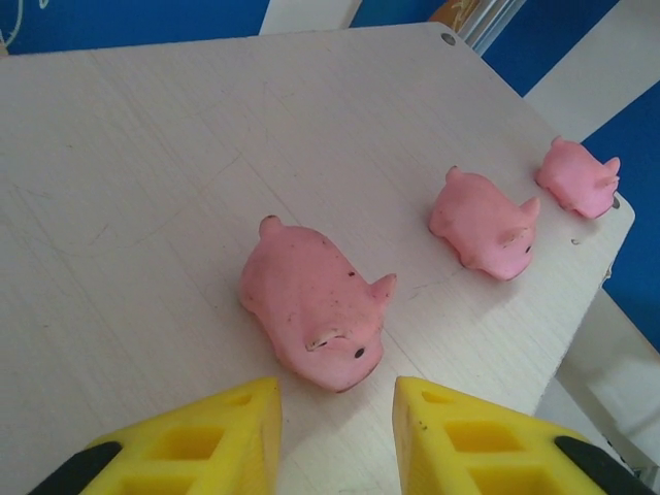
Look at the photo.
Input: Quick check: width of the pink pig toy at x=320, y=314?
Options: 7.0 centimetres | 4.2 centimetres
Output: 4.2 centimetres
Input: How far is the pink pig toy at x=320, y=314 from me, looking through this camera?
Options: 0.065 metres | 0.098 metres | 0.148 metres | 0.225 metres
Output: 0.098 metres
